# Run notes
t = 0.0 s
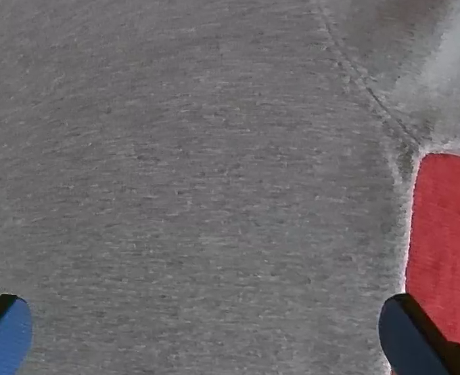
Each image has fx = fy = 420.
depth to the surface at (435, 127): 206 mm
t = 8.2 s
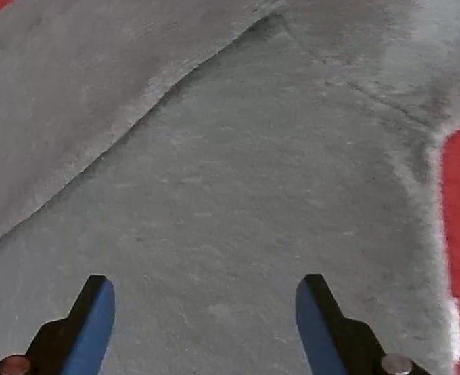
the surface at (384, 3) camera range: 159 mm
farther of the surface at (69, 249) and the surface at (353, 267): the surface at (69, 249)
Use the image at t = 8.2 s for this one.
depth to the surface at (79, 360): 86 mm
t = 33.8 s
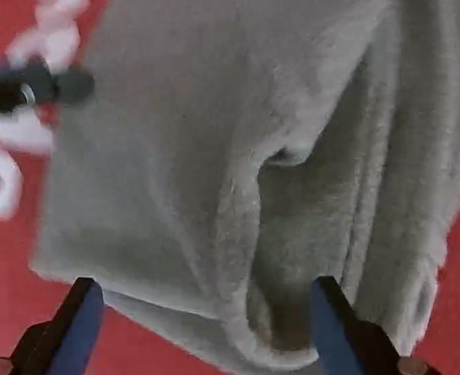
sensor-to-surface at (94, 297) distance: 117 mm
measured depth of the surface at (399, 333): 157 mm
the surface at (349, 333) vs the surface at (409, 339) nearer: the surface at (349, 333)
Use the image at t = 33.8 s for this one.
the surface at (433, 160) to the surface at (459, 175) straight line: 20 mm
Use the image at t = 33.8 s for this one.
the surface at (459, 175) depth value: 174 mm
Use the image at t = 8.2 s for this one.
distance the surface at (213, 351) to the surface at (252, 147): 92 mm
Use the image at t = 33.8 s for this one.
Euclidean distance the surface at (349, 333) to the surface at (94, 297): 73 mm
